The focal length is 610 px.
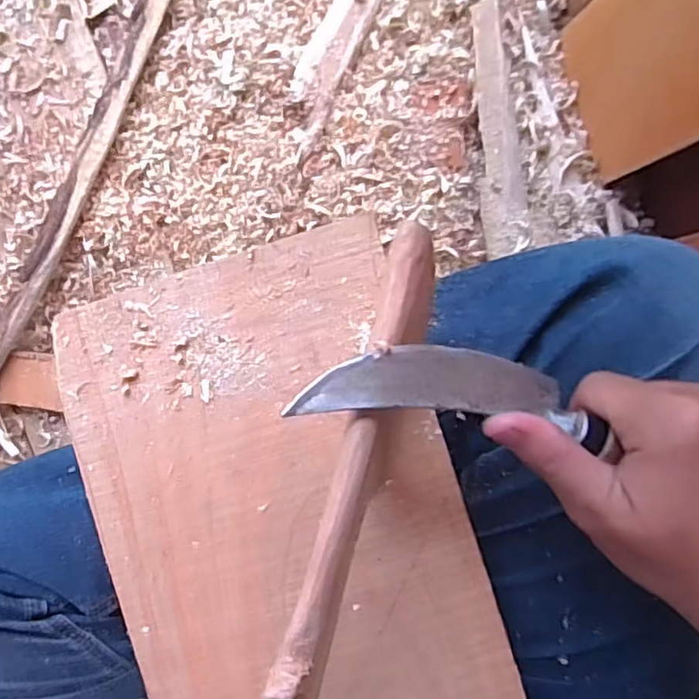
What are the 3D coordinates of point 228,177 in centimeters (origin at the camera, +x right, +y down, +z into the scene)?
(-10.1, -13.6, 50.5)

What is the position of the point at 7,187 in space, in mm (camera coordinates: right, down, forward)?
(-284, -134, 485)

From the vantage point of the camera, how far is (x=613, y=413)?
0.249m

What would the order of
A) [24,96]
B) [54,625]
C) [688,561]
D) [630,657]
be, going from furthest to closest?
[24,96], [630,657], [54,625], [688,561]

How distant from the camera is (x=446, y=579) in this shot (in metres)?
0.342

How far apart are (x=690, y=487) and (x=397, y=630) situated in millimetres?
177

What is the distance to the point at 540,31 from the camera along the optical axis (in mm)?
519

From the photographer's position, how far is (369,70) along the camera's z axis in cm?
50.9

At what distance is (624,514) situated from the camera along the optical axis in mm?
238

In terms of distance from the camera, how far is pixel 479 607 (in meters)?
0.343

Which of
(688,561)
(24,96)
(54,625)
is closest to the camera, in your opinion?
(688,561)

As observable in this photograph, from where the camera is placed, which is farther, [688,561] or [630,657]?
[630,657]

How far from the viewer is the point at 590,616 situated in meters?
0.351

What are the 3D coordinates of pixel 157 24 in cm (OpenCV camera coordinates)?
(-15.1, -24.6, 48.5)

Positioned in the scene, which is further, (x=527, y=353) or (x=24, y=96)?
(x=24, y=96)

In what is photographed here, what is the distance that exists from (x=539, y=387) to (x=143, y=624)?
241 mm

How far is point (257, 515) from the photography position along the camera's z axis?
0.331m

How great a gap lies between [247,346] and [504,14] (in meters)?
0.338

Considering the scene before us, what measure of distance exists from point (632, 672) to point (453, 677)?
105 mm

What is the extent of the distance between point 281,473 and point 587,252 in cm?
20.3

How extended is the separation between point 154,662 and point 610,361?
29.1 cm

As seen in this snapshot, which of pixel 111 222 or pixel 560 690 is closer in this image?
pixel 560 690

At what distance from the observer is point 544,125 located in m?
0.509
